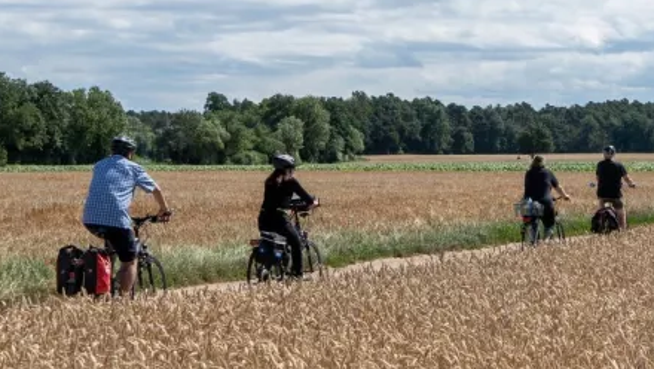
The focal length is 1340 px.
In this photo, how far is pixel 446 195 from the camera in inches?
2017

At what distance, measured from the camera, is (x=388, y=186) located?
217 ft

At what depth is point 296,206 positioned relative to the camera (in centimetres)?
1704

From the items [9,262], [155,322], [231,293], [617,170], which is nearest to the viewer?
[155,322]

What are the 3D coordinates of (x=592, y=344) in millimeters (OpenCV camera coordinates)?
(1774, 1067, 9000)

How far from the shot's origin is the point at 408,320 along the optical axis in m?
10.4

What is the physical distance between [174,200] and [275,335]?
41.8 meters

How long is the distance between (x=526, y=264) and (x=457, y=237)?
1080 cm

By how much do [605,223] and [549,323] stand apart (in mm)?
15148

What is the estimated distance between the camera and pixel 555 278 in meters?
13.6

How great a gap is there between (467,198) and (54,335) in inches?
1525

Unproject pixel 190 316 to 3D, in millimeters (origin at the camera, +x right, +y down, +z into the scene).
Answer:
(-1038, 1004, 10352)

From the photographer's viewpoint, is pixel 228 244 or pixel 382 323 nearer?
pixel 382 323

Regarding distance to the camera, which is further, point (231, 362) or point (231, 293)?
point (231, 293)

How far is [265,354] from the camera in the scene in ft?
27.2

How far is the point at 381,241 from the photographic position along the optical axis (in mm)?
24812

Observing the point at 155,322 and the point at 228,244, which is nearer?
the point at 155,322

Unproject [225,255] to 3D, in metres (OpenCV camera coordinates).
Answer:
(-1.59, 1.10, 21.14)

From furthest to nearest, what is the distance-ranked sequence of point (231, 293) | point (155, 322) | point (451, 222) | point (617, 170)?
point (451, 222) > point (617, 170) > point (231, 293) > point (155, 322)

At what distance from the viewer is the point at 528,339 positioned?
9227 millimetres

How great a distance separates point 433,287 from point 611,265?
354 cm

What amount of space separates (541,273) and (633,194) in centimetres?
4251

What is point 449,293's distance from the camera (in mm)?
12162
